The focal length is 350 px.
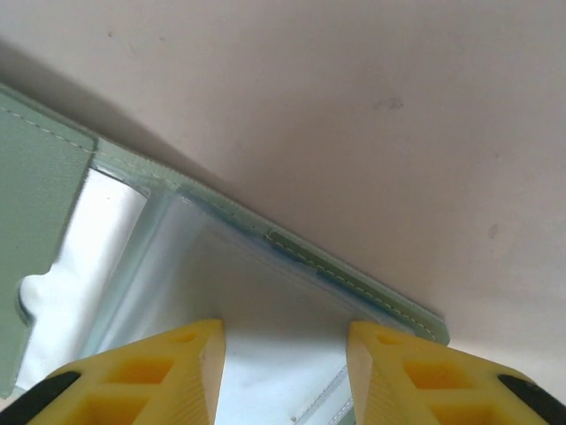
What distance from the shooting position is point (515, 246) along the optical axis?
0.279ft

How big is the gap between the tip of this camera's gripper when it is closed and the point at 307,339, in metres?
0.007

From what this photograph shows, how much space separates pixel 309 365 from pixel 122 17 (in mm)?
98

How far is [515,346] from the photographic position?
9.7 cm

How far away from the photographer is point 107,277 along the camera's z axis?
0.093 meters

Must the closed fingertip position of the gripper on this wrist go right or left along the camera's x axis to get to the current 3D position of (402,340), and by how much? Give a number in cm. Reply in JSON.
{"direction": "right", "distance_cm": 2.6}

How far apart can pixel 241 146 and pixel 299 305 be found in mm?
44

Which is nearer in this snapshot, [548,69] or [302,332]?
[548,69]

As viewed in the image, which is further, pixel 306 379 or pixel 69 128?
pixel 306 379

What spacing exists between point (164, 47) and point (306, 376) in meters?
0.094

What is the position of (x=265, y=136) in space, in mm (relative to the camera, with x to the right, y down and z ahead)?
(-4, -17, 79)

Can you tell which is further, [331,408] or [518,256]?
[331,408]

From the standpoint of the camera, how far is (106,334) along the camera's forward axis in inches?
3.95

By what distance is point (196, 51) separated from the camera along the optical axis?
73 mm

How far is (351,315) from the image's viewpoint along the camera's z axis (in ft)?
0.307

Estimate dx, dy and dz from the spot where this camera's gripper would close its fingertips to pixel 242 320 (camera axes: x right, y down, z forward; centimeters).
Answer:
(-1.2, -0.4, 0.2)

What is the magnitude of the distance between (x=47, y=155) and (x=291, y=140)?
58mm

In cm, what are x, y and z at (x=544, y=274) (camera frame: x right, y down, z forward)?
(6.7, 1.6, 8.7)

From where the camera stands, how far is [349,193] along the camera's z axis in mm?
83

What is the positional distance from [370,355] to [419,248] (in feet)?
0.098

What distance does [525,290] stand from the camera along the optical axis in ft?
0.294

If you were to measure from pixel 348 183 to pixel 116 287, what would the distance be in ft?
0.221

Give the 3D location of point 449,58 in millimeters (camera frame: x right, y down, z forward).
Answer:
(34, -31, 70)

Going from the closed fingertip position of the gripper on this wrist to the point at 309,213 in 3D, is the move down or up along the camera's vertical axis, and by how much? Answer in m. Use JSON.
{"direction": "up", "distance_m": 0.033}

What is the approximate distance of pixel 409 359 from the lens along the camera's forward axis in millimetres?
71
